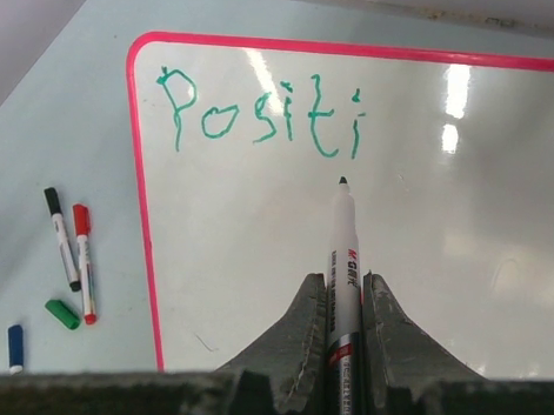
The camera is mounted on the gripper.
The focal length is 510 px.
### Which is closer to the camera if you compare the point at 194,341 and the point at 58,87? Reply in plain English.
Between the point at 194,341 and the point at 58,87, the one that comes first in depth is the point at 194,341.

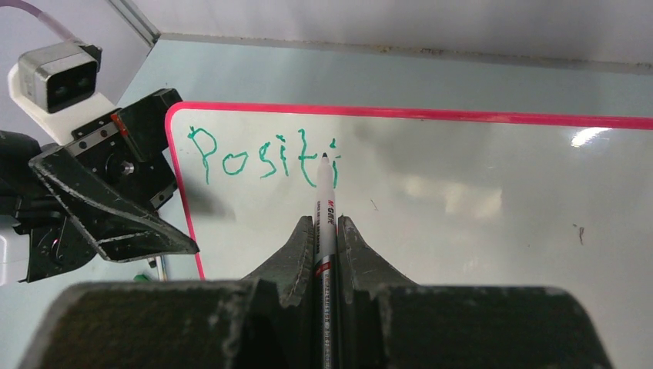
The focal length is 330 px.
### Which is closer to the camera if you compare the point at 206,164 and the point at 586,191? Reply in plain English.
Between the point at 206,164 and the point at 586,191, the one that comes first in depth is the point at 586,191.

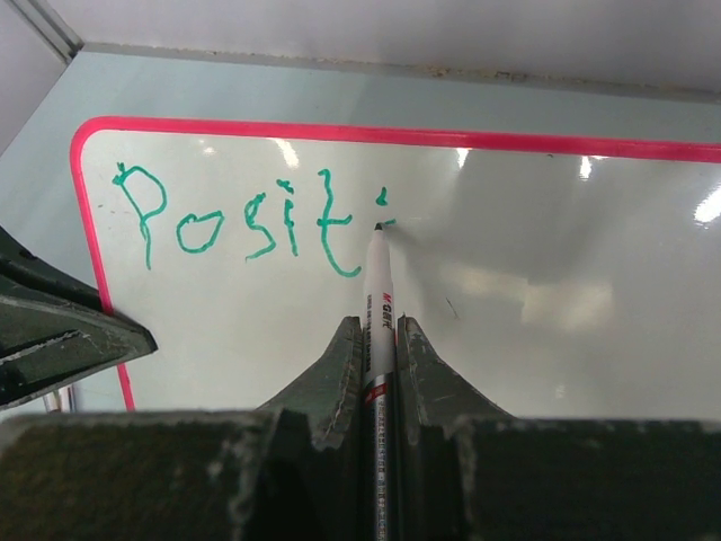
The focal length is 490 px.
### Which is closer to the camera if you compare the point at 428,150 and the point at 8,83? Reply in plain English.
Between the point at 428,150 and the point at 8,83, the one that comes first in depth is the point at 428,150.

